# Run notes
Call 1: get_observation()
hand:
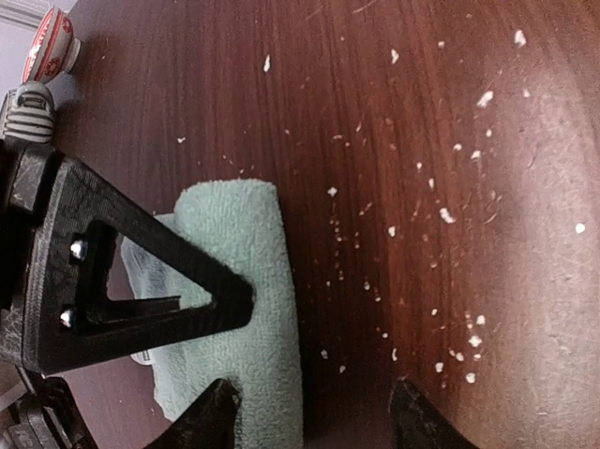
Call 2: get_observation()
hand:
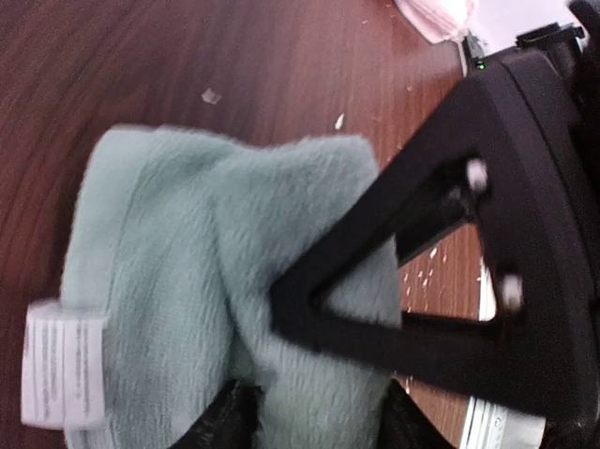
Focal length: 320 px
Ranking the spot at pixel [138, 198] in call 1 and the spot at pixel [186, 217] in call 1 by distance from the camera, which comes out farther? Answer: The spot at pixel [138, 198] in call 1 is further.
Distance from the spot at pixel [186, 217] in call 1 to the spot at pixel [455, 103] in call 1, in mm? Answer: approx 109 mm
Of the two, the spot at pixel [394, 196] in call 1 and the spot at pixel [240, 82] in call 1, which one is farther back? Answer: Looks like the spot at pixel [240, 82] in call 1.
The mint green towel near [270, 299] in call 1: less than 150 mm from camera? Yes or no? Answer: Yes
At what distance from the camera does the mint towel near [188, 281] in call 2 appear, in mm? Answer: Approximately 88 mm.
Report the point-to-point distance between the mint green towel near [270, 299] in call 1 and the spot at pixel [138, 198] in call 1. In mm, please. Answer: It's about 136 mm.
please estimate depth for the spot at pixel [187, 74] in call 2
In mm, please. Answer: I'd say 102 mm.
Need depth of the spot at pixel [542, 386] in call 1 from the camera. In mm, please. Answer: Roughly 85 mm.
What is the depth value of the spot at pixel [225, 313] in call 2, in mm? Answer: It's roughly 91 mm from the lens.
